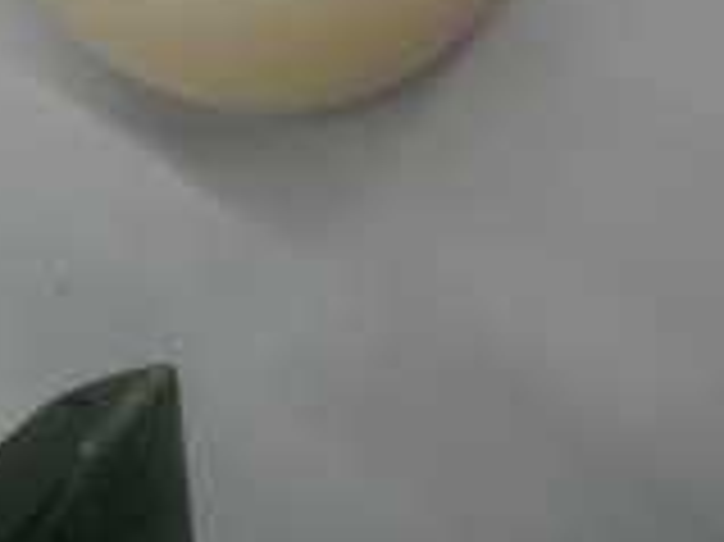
Q1. I wonder if the spot at column 220, row 52 is further away from the camera than the spot at column 302, row 143. Write 1 for yes and 0 for no.
A1. 0

Q2. So is the spot at column 685, row 161 further from the camera than 60 millimetres, would you say? Write 1 for yes and 0 for no.
A2. 1

Q3. Depth of the spot at column 193, row 79 from the viewer? Report lengths in mm. No need to be exact.
A3. Looking through the camera, the spot at column 193, row 79 is about 113 millimetres away.

